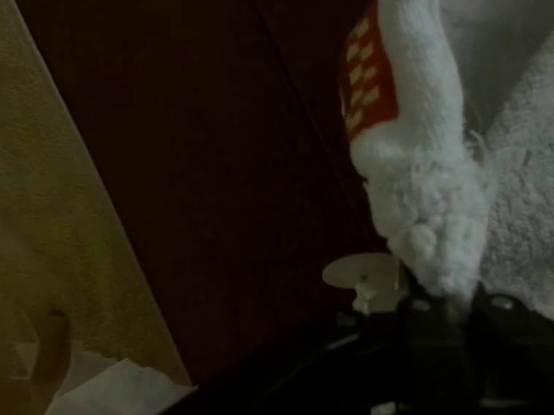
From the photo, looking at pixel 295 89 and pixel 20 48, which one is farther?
pixel 20 48

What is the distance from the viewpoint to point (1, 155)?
42.3 cm

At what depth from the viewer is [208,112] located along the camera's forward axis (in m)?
0.339

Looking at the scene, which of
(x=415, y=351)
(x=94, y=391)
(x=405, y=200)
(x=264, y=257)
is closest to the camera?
(x=415, y=351)

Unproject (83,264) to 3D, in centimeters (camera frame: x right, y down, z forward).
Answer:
(-13.8, 4.1, 40.6)

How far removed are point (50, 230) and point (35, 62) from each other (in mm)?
119

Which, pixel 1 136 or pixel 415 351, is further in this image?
pixel 1 136

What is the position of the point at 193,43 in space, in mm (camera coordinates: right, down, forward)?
(-50, -99, 334)

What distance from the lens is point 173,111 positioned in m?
0.351

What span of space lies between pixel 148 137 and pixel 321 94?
0.127 m

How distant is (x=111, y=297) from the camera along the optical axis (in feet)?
1.309

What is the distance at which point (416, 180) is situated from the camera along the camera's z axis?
5.49 inches

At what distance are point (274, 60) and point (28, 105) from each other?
19.6cm

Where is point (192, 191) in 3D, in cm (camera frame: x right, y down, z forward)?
(-5.4, -1.1, 35.7)

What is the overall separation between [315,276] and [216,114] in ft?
0.381

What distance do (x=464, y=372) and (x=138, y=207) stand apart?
0.317 meters

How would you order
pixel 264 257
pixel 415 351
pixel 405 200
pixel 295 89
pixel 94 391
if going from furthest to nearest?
pixel 94 391 > pixel 264 257 > pixel 295 89 > pixel 405 200 > pixel 415 351

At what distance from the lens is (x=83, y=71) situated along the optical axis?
14.97 inches

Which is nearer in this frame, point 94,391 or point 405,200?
point 405,200

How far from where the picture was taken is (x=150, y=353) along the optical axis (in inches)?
15.43

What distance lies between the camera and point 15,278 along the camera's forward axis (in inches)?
17.15

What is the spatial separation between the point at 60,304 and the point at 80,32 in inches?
7.68

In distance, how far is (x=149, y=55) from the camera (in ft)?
1.153
